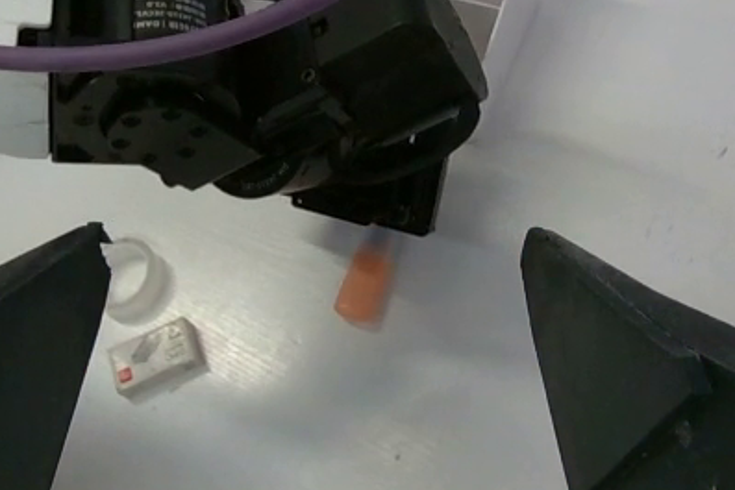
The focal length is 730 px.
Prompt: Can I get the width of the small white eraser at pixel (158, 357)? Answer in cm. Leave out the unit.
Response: 3.5

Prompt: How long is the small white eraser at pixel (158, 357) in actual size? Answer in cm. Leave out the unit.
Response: 5.7

